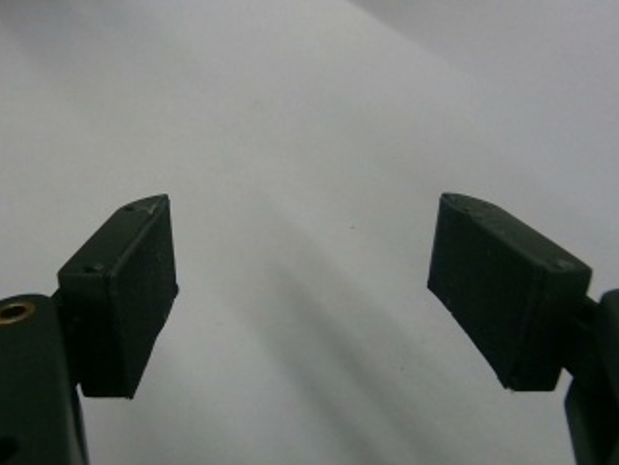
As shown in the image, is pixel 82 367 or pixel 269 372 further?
pixel 269 372

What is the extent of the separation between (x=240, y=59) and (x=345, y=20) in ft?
0.217

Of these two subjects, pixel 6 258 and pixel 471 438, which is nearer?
pixel 471 438

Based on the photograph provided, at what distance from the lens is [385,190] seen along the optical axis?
7.39 inches

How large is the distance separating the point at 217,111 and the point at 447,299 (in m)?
0.152

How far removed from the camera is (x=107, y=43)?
0.229 meters

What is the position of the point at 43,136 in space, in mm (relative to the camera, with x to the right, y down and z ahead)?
(-132, -47, 197)

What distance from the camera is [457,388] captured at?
0.149 m

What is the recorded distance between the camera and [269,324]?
0.158 metres

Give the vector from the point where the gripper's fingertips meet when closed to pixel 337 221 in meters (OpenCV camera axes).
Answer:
(0.012, -0.011, 0.067)

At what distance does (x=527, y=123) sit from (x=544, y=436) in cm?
13.9

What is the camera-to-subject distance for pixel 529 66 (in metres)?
0.228

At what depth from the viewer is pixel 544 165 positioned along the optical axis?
0.647ft

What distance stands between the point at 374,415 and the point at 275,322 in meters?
0.047

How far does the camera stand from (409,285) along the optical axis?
0.167m

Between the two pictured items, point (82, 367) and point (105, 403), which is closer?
point (82, 367)

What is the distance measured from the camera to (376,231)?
0.584 ft

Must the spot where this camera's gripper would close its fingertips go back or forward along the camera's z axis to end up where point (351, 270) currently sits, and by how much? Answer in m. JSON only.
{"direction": "forward", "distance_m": 0.057}

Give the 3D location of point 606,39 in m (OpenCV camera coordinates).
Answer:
(0.159, -0.103, 0.239)

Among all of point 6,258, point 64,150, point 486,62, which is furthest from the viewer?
point 486,62

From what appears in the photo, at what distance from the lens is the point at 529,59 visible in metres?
0.231

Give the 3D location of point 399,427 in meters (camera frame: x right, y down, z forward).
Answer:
(0.030, 0.065, 0.142)

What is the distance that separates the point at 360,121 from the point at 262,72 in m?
0.060

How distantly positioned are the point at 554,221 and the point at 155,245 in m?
0.164

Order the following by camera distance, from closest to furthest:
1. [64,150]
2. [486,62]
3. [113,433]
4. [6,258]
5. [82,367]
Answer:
[82,367]
[113,433]
[6,258]
[64,150]
[486,62]

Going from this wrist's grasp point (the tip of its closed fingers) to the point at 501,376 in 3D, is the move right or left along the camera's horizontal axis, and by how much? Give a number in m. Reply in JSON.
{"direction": "right", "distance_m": 0.038}

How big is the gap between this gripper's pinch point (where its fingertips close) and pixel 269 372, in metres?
0.058
